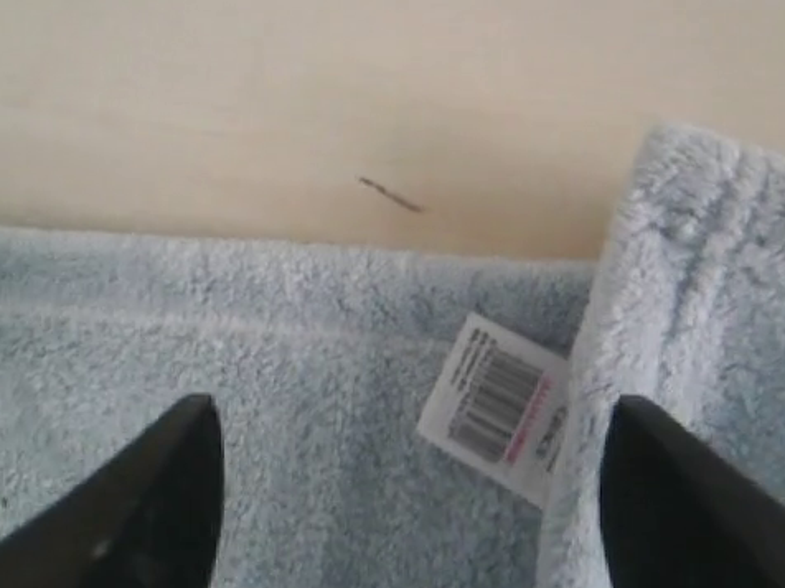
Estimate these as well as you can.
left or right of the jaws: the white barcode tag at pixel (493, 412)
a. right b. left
a
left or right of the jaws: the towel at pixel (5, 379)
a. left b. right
a
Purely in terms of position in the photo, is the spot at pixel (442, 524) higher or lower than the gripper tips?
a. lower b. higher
a
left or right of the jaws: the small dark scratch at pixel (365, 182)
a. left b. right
a
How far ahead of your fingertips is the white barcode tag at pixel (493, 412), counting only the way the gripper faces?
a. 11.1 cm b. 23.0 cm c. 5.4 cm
c
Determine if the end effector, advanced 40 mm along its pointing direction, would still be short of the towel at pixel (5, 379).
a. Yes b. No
a
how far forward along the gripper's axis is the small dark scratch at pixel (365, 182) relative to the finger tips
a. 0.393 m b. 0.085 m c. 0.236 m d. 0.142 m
b
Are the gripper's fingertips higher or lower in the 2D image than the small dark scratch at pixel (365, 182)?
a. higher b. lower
b
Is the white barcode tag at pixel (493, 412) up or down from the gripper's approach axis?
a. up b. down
b
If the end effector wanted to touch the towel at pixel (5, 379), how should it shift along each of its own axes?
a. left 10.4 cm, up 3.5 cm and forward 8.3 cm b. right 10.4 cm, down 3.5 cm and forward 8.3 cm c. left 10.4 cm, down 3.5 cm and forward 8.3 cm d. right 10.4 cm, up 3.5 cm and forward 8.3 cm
c
